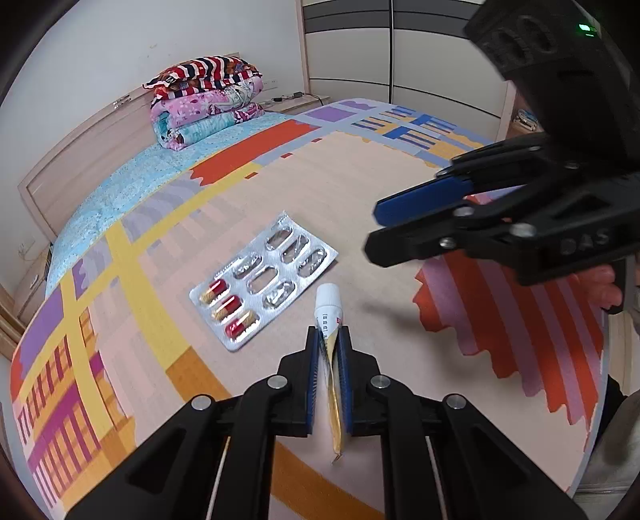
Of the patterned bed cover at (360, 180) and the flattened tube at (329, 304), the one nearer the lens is the flattened tube.
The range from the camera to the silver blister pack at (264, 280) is 15.6 centimeters.
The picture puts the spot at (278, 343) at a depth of 13.1 centimeters.
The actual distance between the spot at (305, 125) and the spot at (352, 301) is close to 29.0 centimeters.
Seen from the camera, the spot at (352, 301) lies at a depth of 14.6 centimeters.
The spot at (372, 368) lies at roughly 9.0 centimeters from the camera.
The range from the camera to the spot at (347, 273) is 15.8 centimeters.
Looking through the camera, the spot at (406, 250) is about 10.4 centimeters away.
